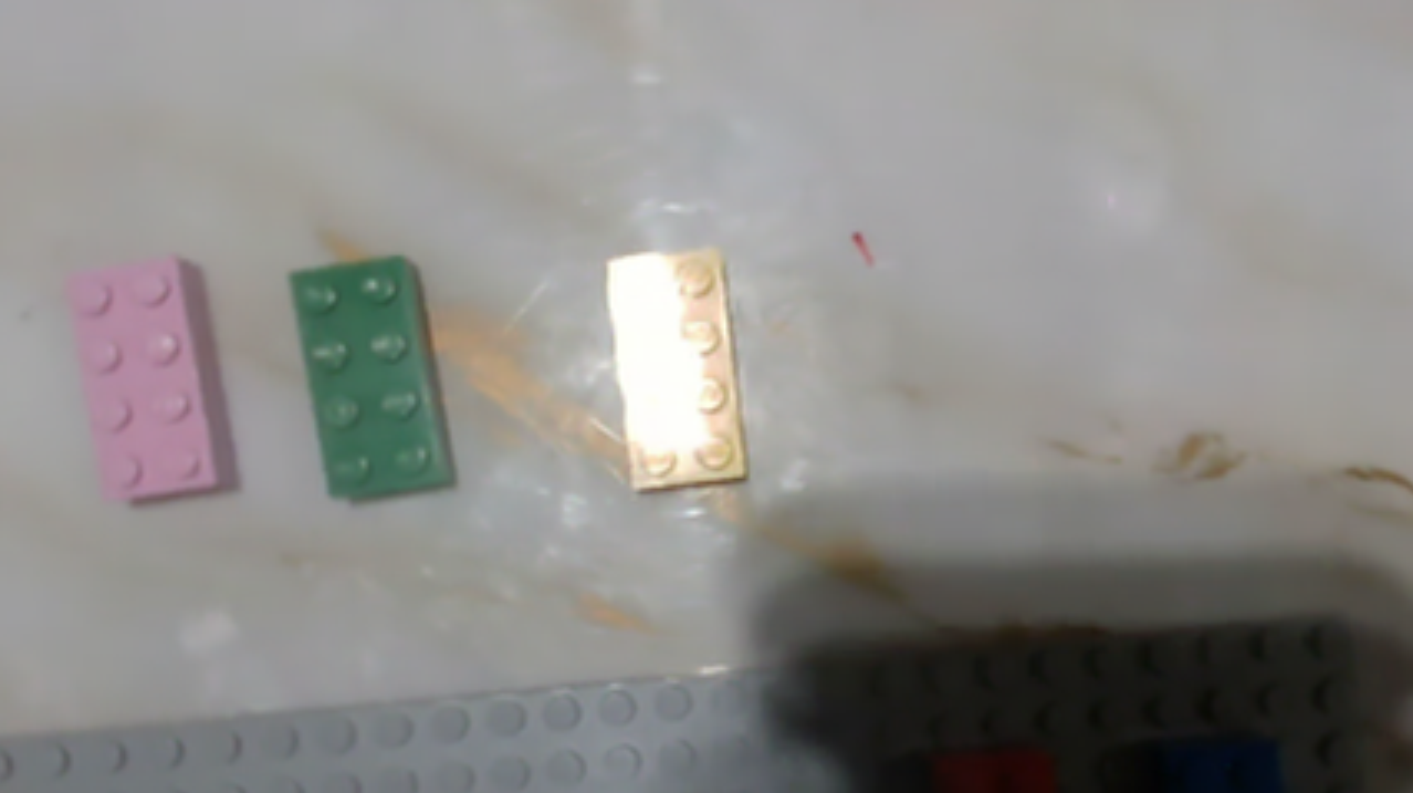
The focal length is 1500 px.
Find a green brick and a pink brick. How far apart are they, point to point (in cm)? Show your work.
Green brick: pixel (359, 300), depth ~ 20.9 cm
Pink brick: pixel (144, 340), depth ~ 20.8 cm
Offset across the image ~ 3.0 cm
Depth offset = 20.9 - 20.8 = 0.1 cm
Total distance = sqrt(offset across the image**2 + depth offset**2) = sqrt(3.0**2 + 0.1**2) = 3.0 cm
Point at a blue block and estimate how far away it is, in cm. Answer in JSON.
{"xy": [1222, 771], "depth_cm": 21.0}
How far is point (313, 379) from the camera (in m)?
0.209
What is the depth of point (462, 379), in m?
0.218
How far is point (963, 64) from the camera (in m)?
0.218
